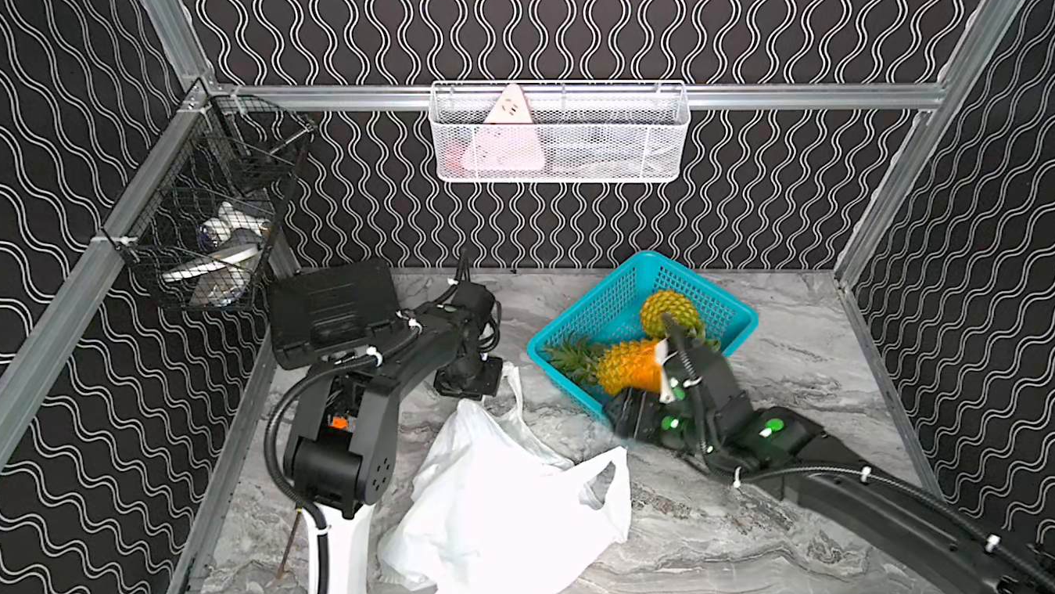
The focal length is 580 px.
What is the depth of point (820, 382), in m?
1.06
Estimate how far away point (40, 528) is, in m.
0.64
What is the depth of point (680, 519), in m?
0.90
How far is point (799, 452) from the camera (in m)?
0.55
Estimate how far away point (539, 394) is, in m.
1.04
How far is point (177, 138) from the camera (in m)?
0.85
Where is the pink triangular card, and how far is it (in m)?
(508, 139), 0.905 m
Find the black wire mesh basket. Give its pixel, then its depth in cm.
(201, 230), 85.9 cm
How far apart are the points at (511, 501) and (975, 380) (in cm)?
72.2
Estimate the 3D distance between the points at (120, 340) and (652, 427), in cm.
70.0
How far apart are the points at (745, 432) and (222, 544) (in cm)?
77.6
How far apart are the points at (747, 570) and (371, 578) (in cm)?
54.9
